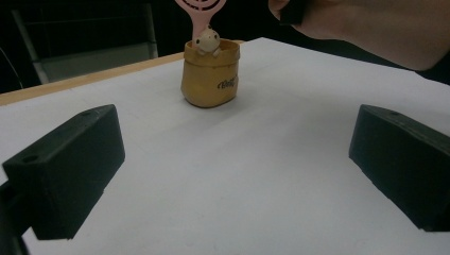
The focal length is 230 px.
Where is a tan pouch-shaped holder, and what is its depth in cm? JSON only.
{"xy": [210, 81], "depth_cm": 30.1}
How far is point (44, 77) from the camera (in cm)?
136.9
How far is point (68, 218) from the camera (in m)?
0.060
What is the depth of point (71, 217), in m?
0.061
